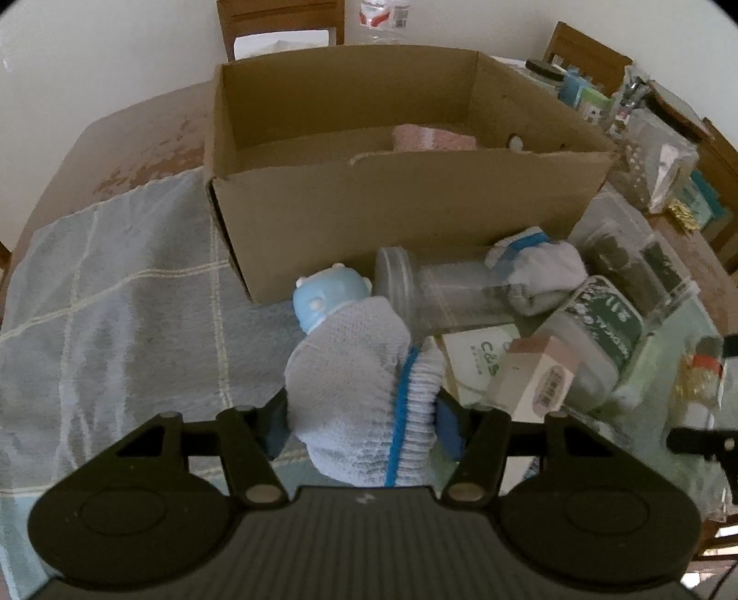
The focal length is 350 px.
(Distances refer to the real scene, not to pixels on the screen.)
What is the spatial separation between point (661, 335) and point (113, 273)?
431mm

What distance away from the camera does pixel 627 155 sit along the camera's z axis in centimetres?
33.1

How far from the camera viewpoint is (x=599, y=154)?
0.20 metres

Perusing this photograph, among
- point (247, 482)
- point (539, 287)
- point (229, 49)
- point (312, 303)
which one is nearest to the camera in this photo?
point (247, 482)

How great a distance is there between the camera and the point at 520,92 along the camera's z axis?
0.28 metres

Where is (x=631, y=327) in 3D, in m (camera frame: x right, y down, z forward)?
(0.181, 0.017, 0.187)

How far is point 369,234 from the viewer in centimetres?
19.6

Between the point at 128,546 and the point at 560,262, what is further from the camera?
the point at 560,262

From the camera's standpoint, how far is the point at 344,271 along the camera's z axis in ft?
0.65

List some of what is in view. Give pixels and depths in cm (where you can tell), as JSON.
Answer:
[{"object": "open cardboard box", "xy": [406, 208], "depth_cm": 18.6}, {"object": "blue band", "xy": [401, 416]}]

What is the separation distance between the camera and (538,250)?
0.734 feet

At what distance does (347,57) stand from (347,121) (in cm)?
7.9

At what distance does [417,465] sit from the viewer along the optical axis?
121mm

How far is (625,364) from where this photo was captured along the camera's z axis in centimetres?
17.1

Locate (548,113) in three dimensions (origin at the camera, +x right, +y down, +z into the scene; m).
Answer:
(0.170, -0.178, 0.260)

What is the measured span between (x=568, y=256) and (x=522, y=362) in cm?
11.2

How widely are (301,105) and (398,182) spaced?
0.726 feet

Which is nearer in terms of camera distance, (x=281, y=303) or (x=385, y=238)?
(x=385, y=238)
